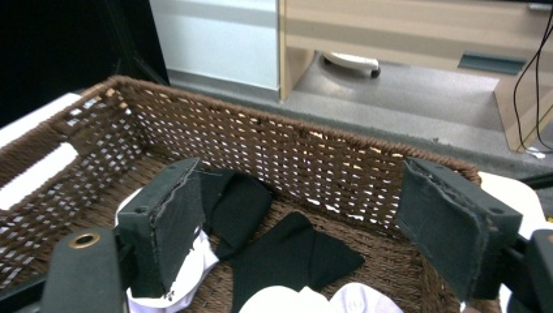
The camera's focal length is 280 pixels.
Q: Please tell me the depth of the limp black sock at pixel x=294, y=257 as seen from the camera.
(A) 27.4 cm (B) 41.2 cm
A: A
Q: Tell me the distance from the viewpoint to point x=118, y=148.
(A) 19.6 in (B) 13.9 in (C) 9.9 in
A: B
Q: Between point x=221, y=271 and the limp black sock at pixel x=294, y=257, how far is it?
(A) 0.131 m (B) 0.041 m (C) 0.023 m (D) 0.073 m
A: D
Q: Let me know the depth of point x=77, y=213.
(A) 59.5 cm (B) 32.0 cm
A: B
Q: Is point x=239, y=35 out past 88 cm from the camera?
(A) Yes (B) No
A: A
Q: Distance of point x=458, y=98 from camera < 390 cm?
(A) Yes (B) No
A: A
